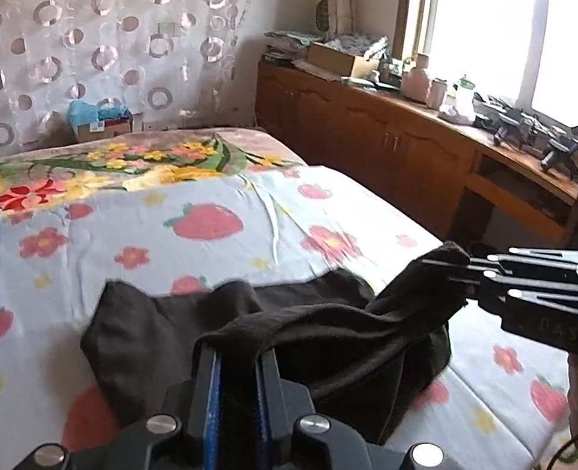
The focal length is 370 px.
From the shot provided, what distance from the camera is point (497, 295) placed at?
156 mm

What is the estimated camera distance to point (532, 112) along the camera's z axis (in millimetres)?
1357

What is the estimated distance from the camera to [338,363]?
14.1 centimetres

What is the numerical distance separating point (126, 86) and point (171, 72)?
26.6cm

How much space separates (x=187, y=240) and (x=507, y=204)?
3.886ft

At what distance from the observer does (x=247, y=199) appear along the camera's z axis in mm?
441

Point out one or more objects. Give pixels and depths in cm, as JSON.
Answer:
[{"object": "bed", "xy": [182, 220], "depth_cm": 37.7}, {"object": "dark pants", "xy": [147, 340], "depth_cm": 21.8}]

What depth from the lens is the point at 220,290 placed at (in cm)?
26.7

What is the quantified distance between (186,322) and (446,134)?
1321 millimetres

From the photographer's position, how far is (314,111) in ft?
6.123

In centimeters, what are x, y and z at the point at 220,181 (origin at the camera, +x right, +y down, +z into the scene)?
(-8.8, -7.0, 46.8)

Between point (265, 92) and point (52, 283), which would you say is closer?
point (52, 283)

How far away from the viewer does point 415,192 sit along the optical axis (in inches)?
58.21

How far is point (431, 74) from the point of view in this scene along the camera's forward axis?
1.525 meters

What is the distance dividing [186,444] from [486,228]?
1791 millimetres

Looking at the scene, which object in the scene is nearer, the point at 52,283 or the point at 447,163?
the point at 52,283

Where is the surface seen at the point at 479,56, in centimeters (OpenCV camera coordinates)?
(99.4, -90.5, 151.8)

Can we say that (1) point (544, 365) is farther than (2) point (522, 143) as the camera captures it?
No
